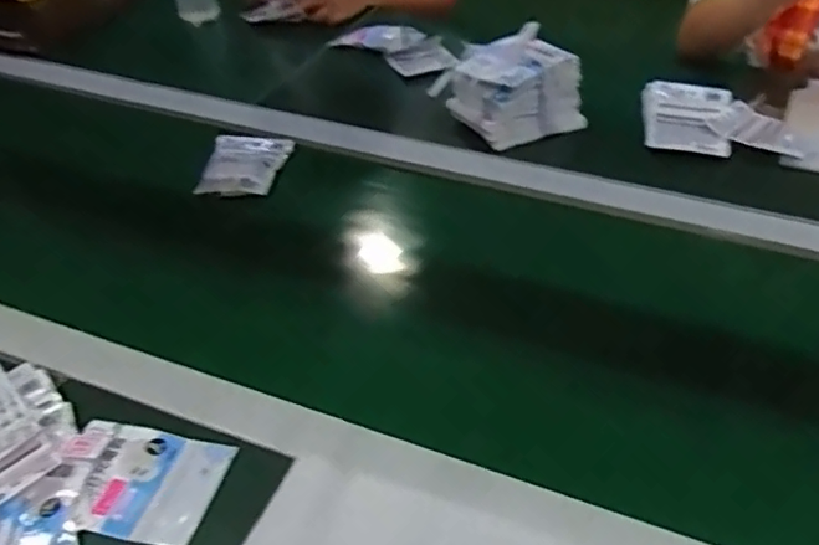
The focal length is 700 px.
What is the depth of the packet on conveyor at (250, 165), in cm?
90.2
